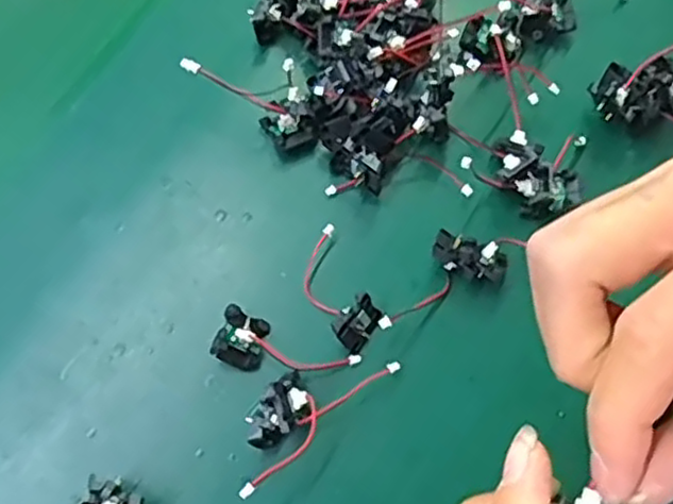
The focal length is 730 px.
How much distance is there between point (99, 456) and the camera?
310 mm

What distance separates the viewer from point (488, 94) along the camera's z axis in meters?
0.37

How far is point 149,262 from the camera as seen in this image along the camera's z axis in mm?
336

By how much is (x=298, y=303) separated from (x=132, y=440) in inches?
3.58

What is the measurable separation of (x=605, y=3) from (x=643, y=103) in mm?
76

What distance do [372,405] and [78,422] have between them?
0.413 feet

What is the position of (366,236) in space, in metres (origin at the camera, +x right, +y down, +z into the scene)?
(0.014, -0.007, 0.345)

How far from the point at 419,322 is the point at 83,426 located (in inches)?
5.98

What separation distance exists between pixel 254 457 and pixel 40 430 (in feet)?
0.30

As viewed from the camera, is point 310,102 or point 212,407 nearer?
point 212,407

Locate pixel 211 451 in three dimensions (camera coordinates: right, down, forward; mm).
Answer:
(-53, 84, 312)

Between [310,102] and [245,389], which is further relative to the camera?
[310,102]

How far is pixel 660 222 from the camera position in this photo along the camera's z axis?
0.18 meters

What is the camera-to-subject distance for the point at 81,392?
1.041 ft

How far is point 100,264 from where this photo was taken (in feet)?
1.10

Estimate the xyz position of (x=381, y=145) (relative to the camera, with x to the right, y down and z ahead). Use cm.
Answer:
(2.1, -5.0, 33.7)

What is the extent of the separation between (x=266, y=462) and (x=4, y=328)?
129 mm

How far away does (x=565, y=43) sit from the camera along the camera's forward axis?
0.39 meters

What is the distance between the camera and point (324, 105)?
0.35 metres

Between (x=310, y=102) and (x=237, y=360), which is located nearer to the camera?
(x=237, y=360)

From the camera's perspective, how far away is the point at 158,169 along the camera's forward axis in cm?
35.4
